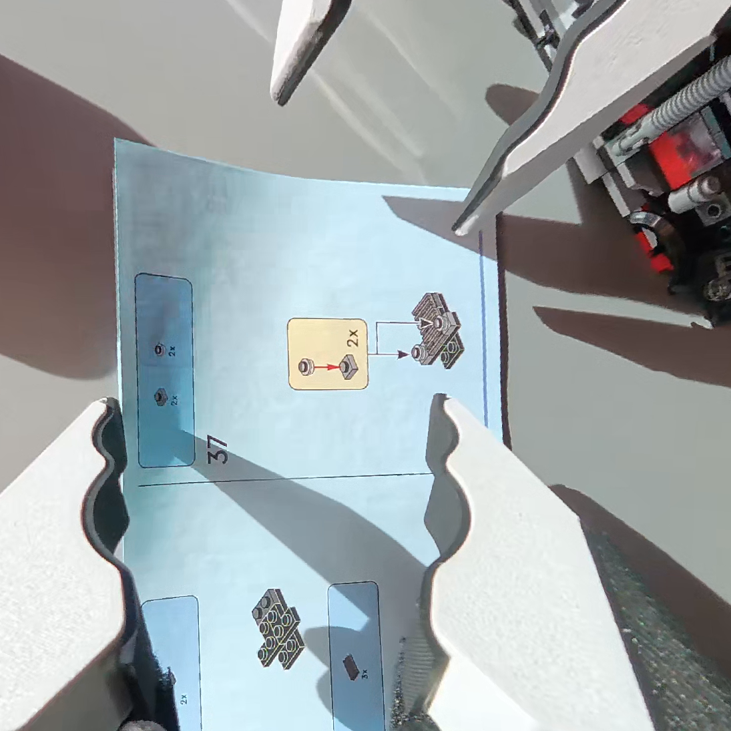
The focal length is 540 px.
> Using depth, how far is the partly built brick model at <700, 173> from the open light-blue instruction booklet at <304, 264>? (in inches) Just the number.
4.7
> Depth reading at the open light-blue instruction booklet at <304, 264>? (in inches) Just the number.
7.1
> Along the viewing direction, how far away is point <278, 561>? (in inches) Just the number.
6.3
